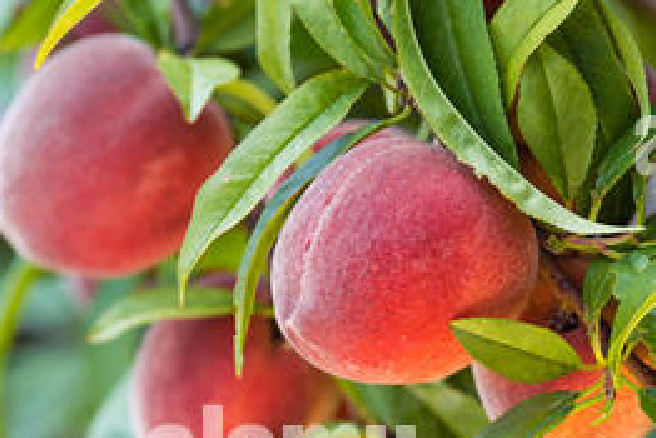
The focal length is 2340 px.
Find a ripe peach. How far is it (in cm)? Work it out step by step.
Pixel: (396, 261)
Edge pixels: (281, 326), (509, 203)
Size in the image = √((509 - 281)² + (326 - 203)²) = 259 px
Real size ≈ 7.1 cm
Distance from the camera = focal length × real size / size in the image = 2340 × 7.1 / 259 = 64.1 cm
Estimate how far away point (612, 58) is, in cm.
66.1
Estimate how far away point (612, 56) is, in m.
0.66
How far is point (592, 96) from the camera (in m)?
0.66
